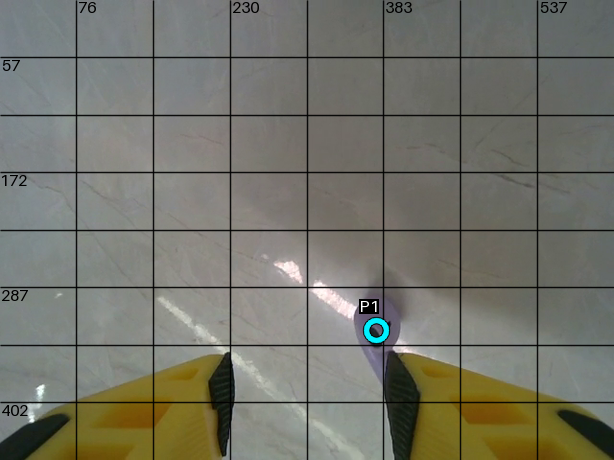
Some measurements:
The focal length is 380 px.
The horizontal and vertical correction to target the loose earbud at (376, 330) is 0.02 m to the right and 0.00 m up.
